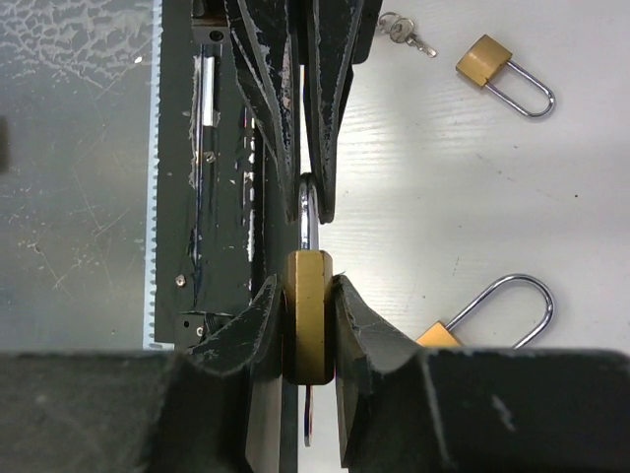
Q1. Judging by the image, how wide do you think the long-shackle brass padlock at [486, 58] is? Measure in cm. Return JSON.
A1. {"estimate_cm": 2.5}

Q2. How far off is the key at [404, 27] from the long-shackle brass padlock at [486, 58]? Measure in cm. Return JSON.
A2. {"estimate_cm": 7.4}

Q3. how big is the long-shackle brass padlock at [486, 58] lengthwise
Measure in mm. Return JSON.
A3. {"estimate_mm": 71}

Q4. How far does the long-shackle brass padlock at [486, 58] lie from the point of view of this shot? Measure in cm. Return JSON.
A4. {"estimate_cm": 27.4}

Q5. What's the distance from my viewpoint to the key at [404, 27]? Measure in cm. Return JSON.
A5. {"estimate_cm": 30.7}

